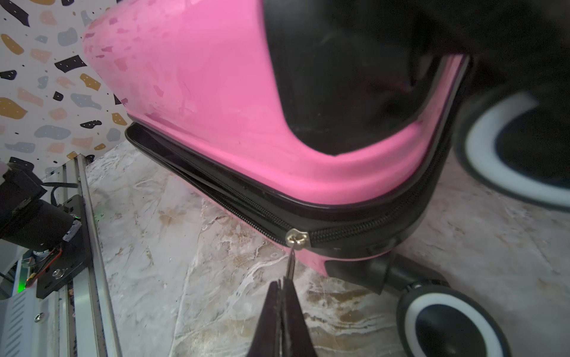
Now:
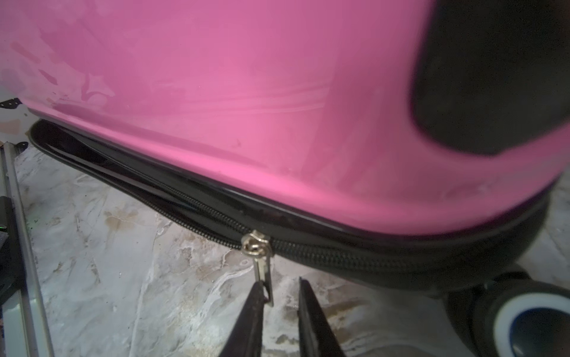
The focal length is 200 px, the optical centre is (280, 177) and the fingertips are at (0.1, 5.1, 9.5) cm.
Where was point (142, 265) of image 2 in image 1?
[189, 253]
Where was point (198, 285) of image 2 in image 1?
[235, 271]
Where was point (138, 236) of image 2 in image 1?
[186, 230]
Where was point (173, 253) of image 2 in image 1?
[215, 244]
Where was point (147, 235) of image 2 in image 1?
[193, 230]
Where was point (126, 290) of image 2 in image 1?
[174, 271]
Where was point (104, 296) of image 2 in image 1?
[157, 275]
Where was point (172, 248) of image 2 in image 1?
[214, 241]
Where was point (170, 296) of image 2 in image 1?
[211, 278]
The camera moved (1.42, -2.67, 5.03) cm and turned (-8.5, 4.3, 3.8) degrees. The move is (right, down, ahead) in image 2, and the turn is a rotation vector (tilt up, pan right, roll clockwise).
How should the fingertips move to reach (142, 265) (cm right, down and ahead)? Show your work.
Match in image 1: (189, 253)
Lens distortion: small
Without the rotation = (189, 253) rotated by (8.5, -4.3, -3.8) degrees = (179, 229)
Parallax in x = 179 − 142 = 37 px
Pixels from centre = 179 − 280 = -101 px
Depth = (focal length × move right − pixels from centre × move ahead) / parallax = (200 × 1.42 − (-101) × 5.03) / 37 = (284 − (-508.03)) / 37 = 792.03 / 37 = 21.4 cm
Right of the camera ≈ -14.8 cm
Down from the camera ≈ 8.8 cm
From the fingertips = (right, down, depth) − fingertips = (-14.8, 8.8, 21.4) − (0.1, 5.1, 9.5) = (-14.9, 3.7, 11.9) cm
Would closing now pinch that exact spot? no
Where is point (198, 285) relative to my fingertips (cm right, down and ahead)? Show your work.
Match in image 1: (235, 271)
Lens distortion: small
Without the rotation = (235, 271) rotated by (8.5, -4.3, -3.8) degrees = (227, 241)
Parallax in y = 241 − 285 = -44 px
Pixels from centre = 241 − 177 = 64 px
Depth = (focal length × move down − pixels from centre × move ahead) / parallax = (200 × (-2.67) − 64 × 5.03) / (-44) = (-534 − 321.92) / (-44) = -855.92 / (-44) = 19.5 cm
Right of the camera ≈ -8.0 cm
Down from the camera ≈ 9.8 cm
From the fingertips = (right, down, depth) − fingertips = (-8.0, 9.8, 19.5) − (0.1, 5.1, 9.5) = (-8.1, 4.7, 10.0) cm
Would closing now pinch that exact spot? no
